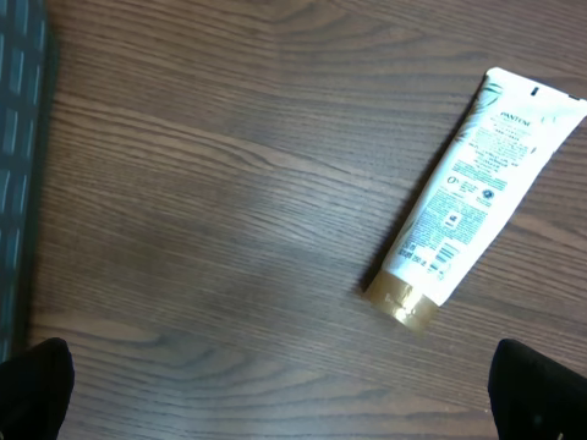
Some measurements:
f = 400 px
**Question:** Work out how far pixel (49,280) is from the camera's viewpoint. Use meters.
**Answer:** ~0.296 meters

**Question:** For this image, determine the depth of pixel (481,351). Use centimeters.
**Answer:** ~32.5 centimeters

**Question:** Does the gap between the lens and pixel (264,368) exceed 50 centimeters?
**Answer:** No

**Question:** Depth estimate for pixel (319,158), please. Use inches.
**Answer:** ~12.4 inches

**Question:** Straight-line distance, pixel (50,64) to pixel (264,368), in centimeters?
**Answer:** ~28.4 centimeters

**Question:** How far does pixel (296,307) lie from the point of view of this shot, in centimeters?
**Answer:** ~31.2 centimeters

